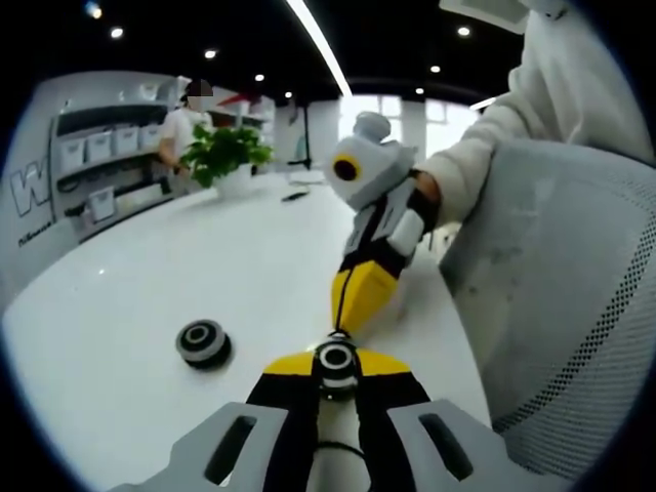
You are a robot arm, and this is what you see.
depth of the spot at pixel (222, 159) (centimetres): 63.1
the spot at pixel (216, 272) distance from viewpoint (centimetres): 25.4
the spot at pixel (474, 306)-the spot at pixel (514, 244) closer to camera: spot at pixel (514, 244)
